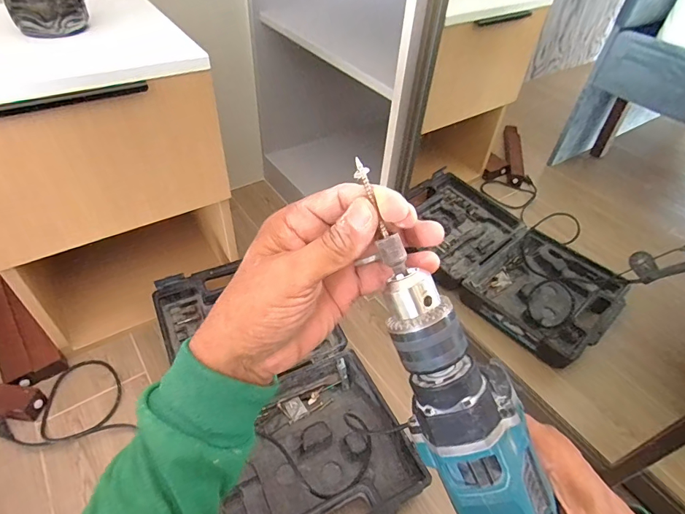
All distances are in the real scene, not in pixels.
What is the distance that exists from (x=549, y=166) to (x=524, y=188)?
9.41 inches

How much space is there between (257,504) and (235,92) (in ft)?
3.338

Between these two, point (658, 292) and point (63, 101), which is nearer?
point (63, 101)

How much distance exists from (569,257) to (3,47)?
4.115 feet

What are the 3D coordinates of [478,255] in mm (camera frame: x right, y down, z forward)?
(376, -5, 1135)

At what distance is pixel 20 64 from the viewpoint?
593 mm

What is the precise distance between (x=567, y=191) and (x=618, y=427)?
36.23 inches

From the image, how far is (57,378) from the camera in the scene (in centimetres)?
81.9

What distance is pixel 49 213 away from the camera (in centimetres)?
64.9

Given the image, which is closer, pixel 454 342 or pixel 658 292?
pixel 454 342

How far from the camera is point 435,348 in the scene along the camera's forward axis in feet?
0.789

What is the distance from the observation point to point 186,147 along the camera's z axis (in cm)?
70.7

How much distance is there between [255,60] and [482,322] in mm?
907

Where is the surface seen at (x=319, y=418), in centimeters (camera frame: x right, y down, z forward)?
(-4.5, 31.2, 79.1)

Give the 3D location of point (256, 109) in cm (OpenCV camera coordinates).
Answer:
(-25.2, -43.4, 120.2)

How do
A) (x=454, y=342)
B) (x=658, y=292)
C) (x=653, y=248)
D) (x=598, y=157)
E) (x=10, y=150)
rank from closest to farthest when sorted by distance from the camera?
(x=454, y=342), (x=10, y=150), (x=658, y=292), (x=653, y=248), (x=598, y=157)

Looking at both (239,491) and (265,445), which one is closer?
(239,491)

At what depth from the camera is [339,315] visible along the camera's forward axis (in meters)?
0.280

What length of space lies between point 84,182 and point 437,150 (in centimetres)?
112.0

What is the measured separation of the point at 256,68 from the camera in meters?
1.127

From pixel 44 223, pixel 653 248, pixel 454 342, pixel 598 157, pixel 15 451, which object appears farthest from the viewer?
pixel 598 157

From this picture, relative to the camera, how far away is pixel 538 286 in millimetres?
1030

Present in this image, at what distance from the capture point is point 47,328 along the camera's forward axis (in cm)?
79.3
